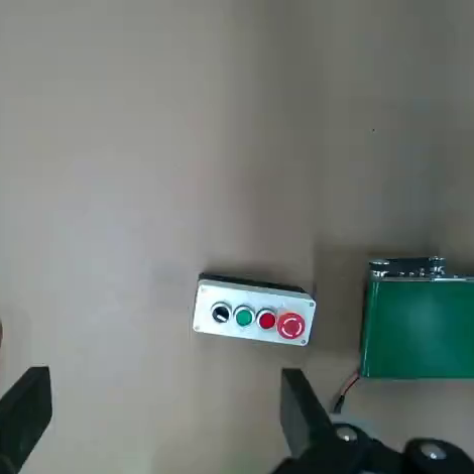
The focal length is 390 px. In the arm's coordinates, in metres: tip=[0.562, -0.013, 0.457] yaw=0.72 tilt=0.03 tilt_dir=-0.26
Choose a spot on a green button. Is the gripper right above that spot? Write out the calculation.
Green button: pixel (244, 317)
Going straight down, the gripper lands at: (183, 234)
Offset right in the image ≈ 0.086 m
Offset up in the image ≈ -0.110 m
Image right, in the arm's axes = (cos(yaw), sin(yaw)) = (cos(0.72), sin(0.72)) = (0.752, 0.659)
Image up, in the arm's axes = (-sin(yaw), cos(yaw)) = (-0.659, 0.752)
Move = offset right × image right + offset up × image up = 0.086 × (0.752, 0.659) + (-0.110) × (-0.659, 0.752) = (0.137, -0.026) m
New position = tip + move = (0.562, -0.013) + (0.137, -0.026) = (0.699, -0.039) m
Length of the move = √(0.137² + (-0.026)²) = 0.139 m
Lined up (within 0.02 m)? 0.139 ≥ 0.02, so no
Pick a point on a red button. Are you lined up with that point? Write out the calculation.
Red button: pixel (291, 325)
Going straight down, the gripper lands at: (183, 234)
Offset right in the image ≈ 0.152 m
Offset up in the image ≈ -0.120 m
Image right, in the arm's axes = (cos(yaw), sin(yaw)) = (cos(0.72), sin(0.72)) = (0.752, 0.659)
Image up, in the arm's axes = (-sin(yaw), cos(yaw)) = (-0.659, 0.752)
Move = offset right × image right + offset up × image up = 0.152 × (0.752, 0.659) + (-0.120) × (-0.659, 0.752) = (0.193, 0.010) m
New position = tip + move = (0.562, -0.013) + (0.193, 0.010) = (0.755, -0.003) m
Length of the move = √(0.193² + 0.010²) = 0.193 m
Lined up (within 0.02 m)? 0.193 ≥ 0.02, so no
